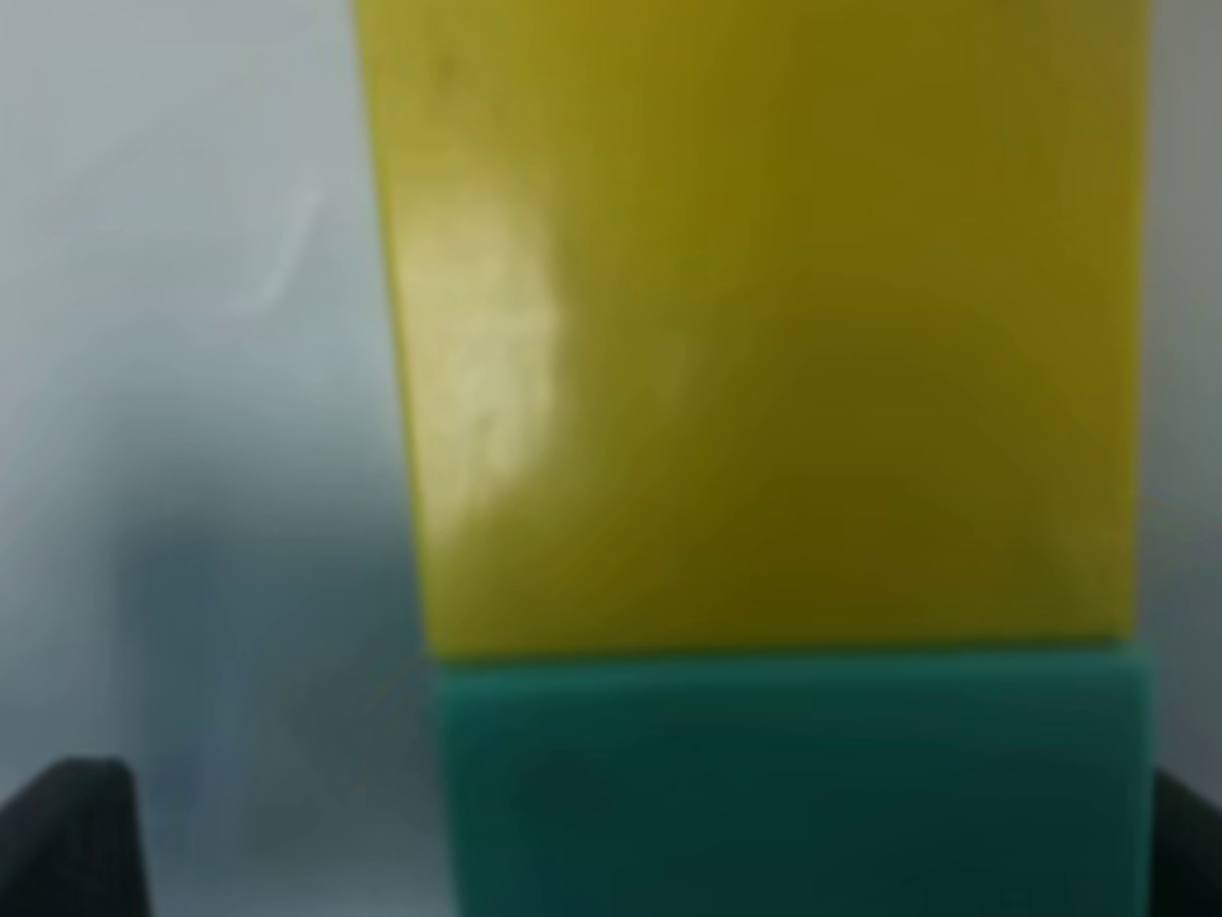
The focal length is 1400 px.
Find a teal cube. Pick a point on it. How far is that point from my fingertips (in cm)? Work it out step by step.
Where the fingertips would meet: at (563, 824), depth ≈ 12.0 cm
Teal cube: at (794, 841), depth ≈ 8.9 cm
Ahead = object depth - fingertip depth = 8.9 - 12.0 = -3.1 cm
Right of the fingertips ≈ 1.3 cm
Down from the fingertips ≈ -0.7 cm
Straight-line distance = √(ahead² + right² + down²) = √((-3.1)² + 1.3² + (-0.7)²) = 3.4 cm
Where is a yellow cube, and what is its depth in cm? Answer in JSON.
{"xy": [747, 292], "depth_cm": 8.4}
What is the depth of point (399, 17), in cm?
8.4
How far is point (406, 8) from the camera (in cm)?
8.3
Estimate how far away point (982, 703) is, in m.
0.09
